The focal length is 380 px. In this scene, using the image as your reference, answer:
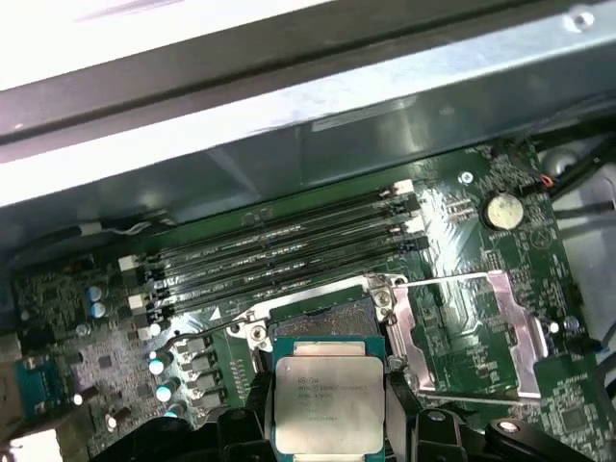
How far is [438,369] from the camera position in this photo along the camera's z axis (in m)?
0.213

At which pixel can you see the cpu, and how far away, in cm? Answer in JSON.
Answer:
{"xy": [327, 397], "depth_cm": 15.1}

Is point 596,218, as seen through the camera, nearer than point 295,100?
No

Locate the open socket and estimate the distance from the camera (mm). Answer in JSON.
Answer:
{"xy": [325, 312], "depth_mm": 210}

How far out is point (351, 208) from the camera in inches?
8.32

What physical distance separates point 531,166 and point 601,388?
0.125 m

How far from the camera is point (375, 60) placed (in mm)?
64

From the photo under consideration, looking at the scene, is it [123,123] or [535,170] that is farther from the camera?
[535,170]

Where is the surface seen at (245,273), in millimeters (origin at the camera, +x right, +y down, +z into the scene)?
(-34, 21, 212)

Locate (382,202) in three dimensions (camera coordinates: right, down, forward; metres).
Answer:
(0.042, -0.019, 0.210)

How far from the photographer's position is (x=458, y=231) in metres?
0.215

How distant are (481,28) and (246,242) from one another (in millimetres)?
166

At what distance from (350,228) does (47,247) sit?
14.6cm

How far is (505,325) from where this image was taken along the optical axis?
21.4 cm

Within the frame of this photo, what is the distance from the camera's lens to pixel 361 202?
21.0cm

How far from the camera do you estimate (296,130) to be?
105 millimetres

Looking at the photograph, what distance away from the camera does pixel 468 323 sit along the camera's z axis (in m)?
0.214

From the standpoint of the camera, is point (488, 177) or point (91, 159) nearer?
point (91, 159)

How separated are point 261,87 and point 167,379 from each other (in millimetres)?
194
